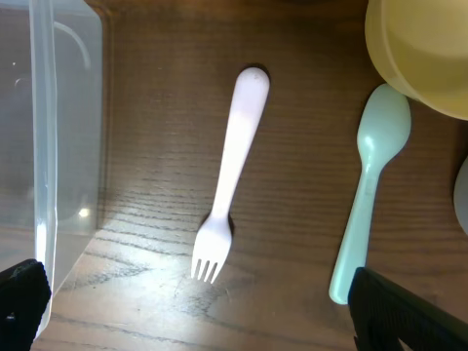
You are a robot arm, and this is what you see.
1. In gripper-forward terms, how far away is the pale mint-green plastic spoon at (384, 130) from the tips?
4.9 inches.
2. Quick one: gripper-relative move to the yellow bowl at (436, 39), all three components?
Right: 5.9 inches, up: 2.6 inches and forward: 5.6 inches.
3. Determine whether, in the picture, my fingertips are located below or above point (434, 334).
Above.
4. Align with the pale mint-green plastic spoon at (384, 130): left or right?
Right.
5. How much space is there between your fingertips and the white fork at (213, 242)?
5.2 inches.
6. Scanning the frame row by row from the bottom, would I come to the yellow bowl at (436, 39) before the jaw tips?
No.
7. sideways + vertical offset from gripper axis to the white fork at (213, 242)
Right: 0.5 inches and down: 2.6 inches.
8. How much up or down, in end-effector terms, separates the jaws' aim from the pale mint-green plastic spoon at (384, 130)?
Up: 0.5 inches.
